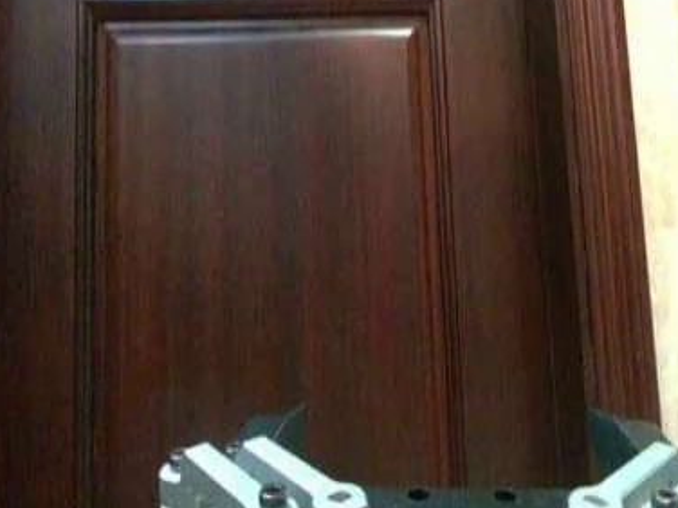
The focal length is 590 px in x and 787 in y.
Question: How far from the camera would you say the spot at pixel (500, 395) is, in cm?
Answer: 69.8 cm

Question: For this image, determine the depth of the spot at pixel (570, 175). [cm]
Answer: 62.4 cm

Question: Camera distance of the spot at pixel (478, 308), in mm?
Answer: 708 mm

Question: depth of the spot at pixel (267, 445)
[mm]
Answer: 156 mm

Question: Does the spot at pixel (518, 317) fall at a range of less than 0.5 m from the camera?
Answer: no

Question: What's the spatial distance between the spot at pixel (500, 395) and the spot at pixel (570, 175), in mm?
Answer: 218 mm

